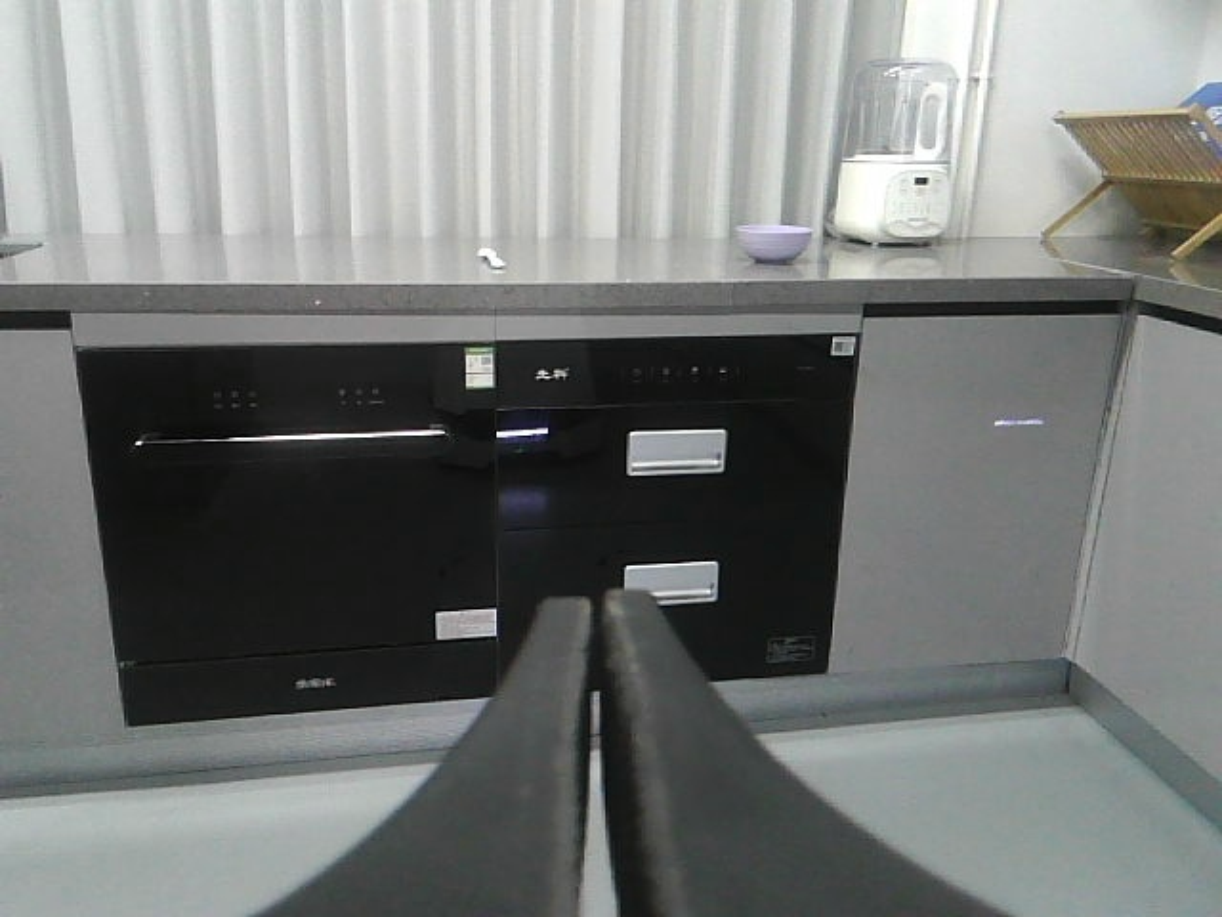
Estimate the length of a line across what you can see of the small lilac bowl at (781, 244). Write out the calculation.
Real span ≈ 11.4 cm
Endpoints: (739, 244), (808, 244)
Span in pixels = 808 - 739 = 69 px
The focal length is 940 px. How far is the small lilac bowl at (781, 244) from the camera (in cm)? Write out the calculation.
Depth = focal length · real span / span in pixels = 940 · 11.4 / 69 = 155.3 cm
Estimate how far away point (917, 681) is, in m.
1.73
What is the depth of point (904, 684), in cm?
172.5
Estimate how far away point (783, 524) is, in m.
1.58
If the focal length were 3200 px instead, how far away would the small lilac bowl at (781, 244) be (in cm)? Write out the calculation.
Depth = focal length · real span / span in pixels = 3200 · 11.4 / 69 = 528.7 cm
